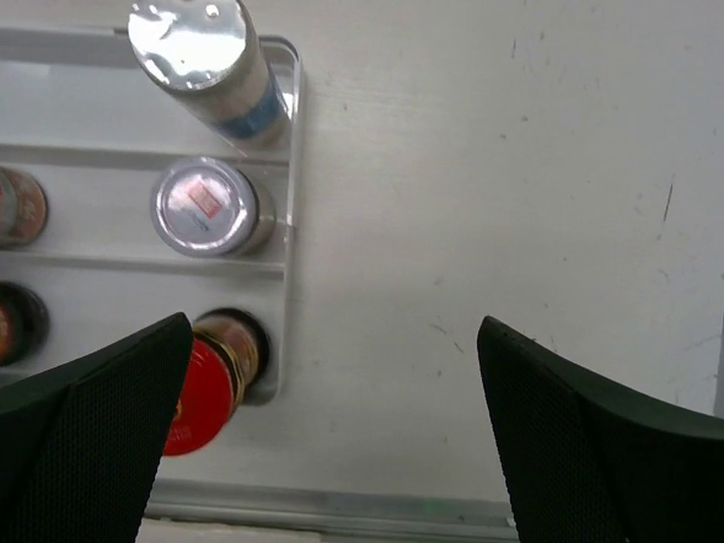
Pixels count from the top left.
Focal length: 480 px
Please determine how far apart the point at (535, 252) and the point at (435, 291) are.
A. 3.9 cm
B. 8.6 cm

B

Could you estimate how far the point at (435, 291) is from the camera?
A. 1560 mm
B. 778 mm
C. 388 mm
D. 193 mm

C

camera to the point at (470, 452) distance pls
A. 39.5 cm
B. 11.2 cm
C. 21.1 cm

A

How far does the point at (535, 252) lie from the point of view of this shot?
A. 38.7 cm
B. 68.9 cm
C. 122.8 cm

A

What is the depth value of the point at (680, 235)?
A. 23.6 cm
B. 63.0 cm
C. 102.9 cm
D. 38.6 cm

D

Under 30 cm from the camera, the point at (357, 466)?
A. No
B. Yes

A

